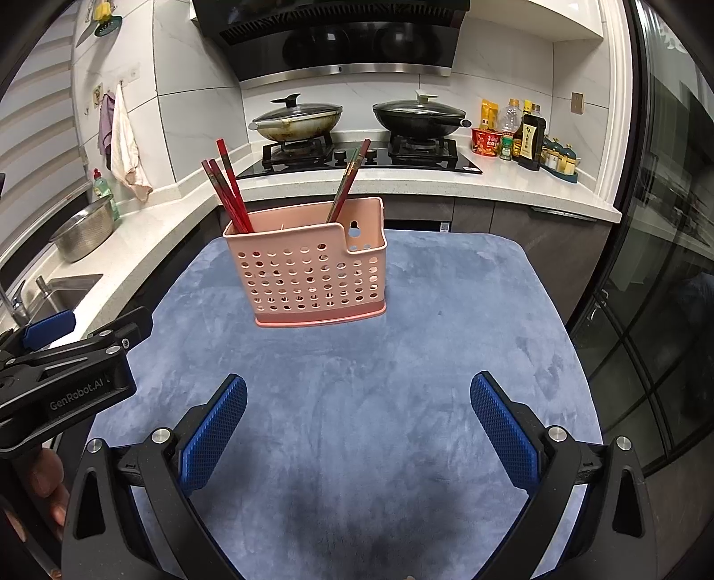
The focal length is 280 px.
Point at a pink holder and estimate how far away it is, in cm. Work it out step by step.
Pixel: (306, 271)
Opposite edges: (239, 273), (385, 255)
Apparent size = √((385 − 239)² + (273 − 255)²) = 147 px
Physical size ≈ 17.8 cm
Depth = focal length × physical size / apparent size = 280 × 17.8 / 147 = 33.9 cm
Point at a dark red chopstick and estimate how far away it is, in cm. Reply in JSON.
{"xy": [222, 143], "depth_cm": 25.2}
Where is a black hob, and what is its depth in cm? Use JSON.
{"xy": [316, 154], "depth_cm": 85.2}
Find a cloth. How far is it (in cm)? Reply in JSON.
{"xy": [137, 180], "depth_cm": 59.5}
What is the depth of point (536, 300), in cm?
38.6
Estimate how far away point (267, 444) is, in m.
0.252
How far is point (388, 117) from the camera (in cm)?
74.8
